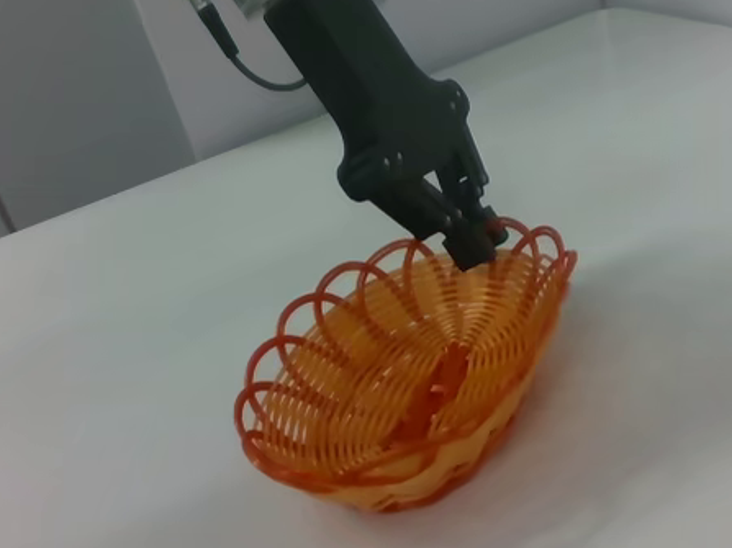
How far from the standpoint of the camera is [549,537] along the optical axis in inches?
13.02

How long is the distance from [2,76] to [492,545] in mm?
935

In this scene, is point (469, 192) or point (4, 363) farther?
point (4, 363)

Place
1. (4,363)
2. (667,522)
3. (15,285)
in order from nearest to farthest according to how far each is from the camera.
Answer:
(667,522) < (4,363) < (15,285)

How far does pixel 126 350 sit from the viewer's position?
0.56 meters

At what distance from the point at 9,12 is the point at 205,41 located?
362 mm

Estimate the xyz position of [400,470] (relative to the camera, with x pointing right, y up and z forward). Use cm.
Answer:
(1.2, -6.8, 33.9)

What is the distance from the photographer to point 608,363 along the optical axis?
0.41 metres

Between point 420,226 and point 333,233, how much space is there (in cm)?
20.1

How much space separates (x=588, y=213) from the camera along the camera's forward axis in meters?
0.54

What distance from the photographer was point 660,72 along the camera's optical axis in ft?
2.32

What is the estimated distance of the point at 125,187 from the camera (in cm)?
118.2

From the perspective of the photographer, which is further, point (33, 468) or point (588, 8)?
point (588, 8)

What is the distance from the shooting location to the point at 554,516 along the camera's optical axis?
13.34 inches

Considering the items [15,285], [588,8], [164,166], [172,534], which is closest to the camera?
[172,534]

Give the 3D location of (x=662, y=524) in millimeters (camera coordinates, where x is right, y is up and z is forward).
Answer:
(96, -82, 321)

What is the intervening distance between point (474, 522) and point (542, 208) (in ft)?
0.84

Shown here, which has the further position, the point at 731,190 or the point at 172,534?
the point at 731,190

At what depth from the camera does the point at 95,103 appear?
3.717 feet

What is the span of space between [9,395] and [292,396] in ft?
0.72

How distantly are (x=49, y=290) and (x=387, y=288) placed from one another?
321 mm

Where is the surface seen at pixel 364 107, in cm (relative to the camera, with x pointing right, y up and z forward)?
(-0.1, 6.7, 39.8)

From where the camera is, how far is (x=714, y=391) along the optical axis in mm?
373
